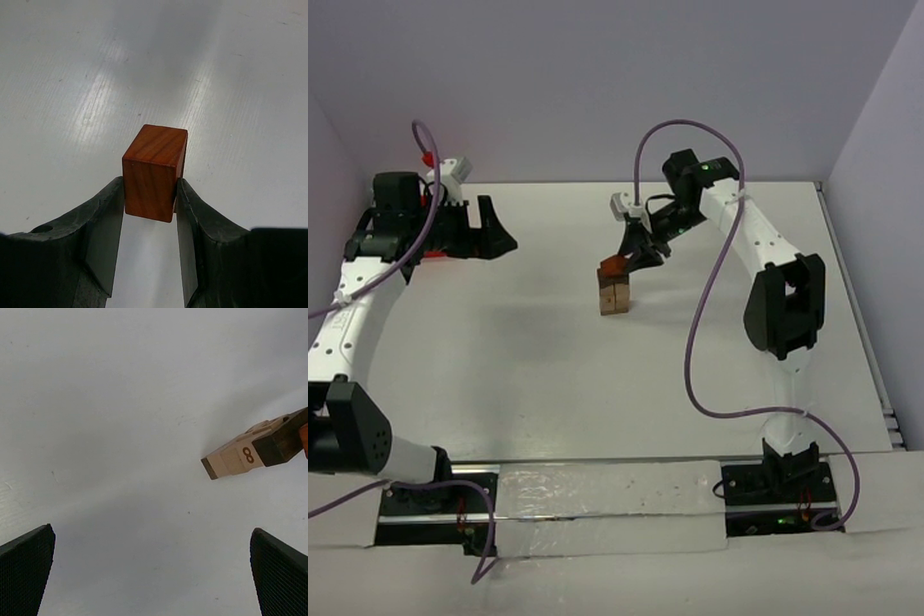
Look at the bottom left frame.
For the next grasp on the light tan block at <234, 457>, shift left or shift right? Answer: From what I can see, right.
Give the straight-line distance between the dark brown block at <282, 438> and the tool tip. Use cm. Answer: The fingertips are 20.5 centimeters from the dark brown block at <282, 438>.
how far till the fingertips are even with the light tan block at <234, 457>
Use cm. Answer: Still 18.3 centimeters.
